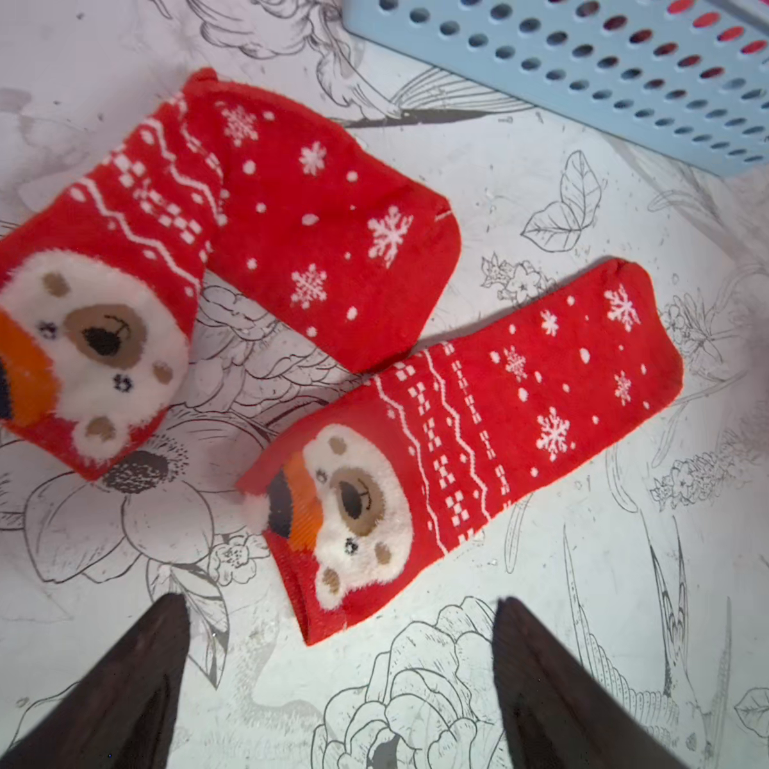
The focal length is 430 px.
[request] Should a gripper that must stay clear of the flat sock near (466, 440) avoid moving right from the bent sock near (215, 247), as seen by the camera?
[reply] Yes
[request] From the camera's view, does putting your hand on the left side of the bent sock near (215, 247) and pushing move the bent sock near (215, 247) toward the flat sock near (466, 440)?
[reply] Yes
